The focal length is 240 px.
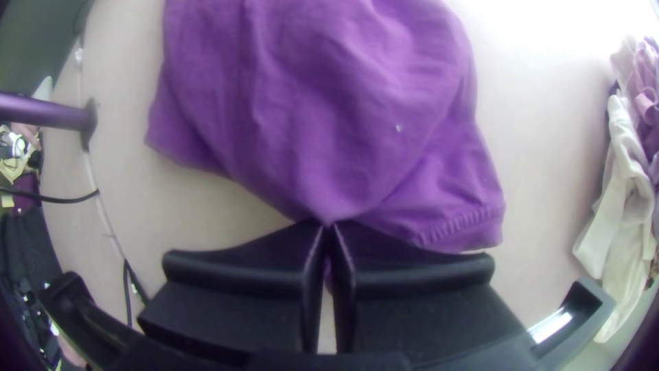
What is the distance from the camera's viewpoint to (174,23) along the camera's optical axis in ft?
0.395

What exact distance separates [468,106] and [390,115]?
0.189ft

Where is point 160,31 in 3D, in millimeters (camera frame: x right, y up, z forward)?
(-166, 124, 161)

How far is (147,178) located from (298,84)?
0.157m

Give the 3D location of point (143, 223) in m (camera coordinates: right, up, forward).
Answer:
(-0.166, -0.059, 0.155)

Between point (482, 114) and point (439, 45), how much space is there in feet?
0.184

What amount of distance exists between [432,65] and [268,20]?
0.305 feet

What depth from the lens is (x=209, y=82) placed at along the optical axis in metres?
0.114

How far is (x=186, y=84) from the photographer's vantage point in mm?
114

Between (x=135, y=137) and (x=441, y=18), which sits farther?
(x=135, y=137)

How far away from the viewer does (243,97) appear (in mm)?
109

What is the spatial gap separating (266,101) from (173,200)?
0.118m

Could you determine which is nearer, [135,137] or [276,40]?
[276,40]

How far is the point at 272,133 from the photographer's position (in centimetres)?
10.5

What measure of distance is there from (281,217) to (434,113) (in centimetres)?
10.8

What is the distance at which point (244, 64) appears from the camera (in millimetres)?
111

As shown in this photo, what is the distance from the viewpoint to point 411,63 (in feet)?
0.375

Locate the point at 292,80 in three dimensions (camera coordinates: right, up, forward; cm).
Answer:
(-1.9, 3.8, 11.0)

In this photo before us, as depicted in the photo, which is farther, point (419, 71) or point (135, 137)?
point (135, 137)

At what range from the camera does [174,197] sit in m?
0.152

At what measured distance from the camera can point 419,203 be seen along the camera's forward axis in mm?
108
